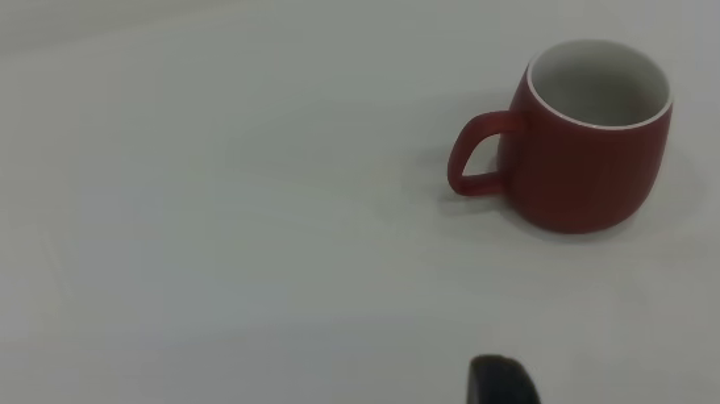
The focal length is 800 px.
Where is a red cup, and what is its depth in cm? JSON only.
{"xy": [582, 129], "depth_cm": 42.9}
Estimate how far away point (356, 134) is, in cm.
55.1
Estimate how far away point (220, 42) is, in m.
0.619
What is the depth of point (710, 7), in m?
0.640
